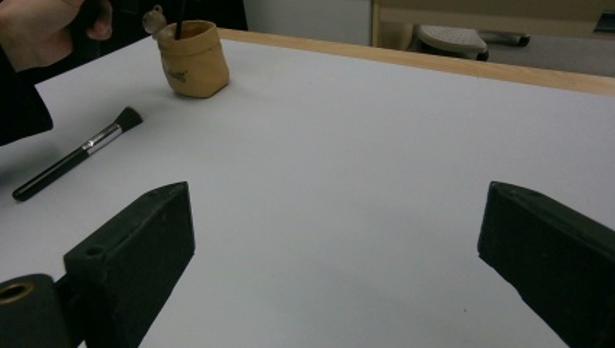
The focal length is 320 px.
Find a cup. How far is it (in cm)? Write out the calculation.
Location: (195, 68)
Edges: (162, 68), (223, 51)
Span in the image = √((223 - 162)² + (68 - 51)²) = 63 px
True span ≈ 7.8 cm
Distance = focal length · true span / span in the image = 320 · 7.8 / 63 = 39.6 cm
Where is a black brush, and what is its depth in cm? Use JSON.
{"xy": [129, 119], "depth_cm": 36.9}
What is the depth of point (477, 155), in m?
0.281
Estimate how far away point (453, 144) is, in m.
0.295
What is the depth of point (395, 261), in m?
0.211
